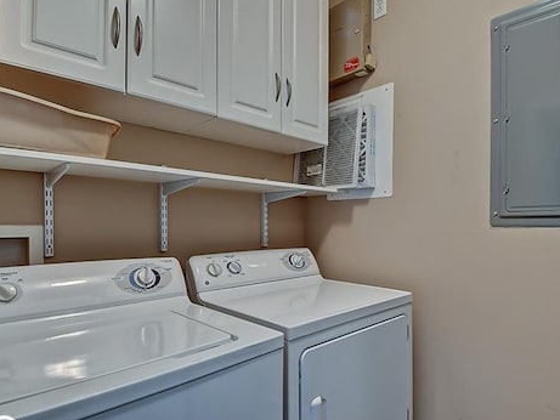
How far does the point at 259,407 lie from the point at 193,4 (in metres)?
1.40

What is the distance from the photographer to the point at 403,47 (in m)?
1.78

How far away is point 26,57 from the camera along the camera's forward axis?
1096 mm

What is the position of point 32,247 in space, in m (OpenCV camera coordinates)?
(-0.89, 0.14, 1.38)

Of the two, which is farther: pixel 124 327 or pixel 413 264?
pixel 413 264

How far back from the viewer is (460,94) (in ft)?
5.10

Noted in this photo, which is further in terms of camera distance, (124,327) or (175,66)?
(175,66)

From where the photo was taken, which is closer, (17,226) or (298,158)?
(17,226)

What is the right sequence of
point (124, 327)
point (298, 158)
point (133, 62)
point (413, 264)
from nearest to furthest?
point (124, 327), point (133, 62), point (413, 264), point (298, 158)

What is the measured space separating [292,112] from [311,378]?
1165 millimetres

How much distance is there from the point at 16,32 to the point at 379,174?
4.86 ft

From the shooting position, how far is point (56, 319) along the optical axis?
1.11 metres

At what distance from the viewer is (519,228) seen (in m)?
1.36

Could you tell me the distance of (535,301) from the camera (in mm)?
1314

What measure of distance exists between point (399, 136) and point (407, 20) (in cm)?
57

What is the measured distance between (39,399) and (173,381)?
23 cm

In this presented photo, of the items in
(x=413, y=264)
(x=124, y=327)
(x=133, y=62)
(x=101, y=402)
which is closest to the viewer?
(x=101, y=402)

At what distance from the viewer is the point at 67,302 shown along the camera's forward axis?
115cm

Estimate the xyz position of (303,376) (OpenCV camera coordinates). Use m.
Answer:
(0.07, 0.50, 1.06)

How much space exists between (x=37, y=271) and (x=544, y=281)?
1.75 meters

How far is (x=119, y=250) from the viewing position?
1.57m

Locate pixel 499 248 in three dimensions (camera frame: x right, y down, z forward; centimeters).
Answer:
(90, 16, 141)

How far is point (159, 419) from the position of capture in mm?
758
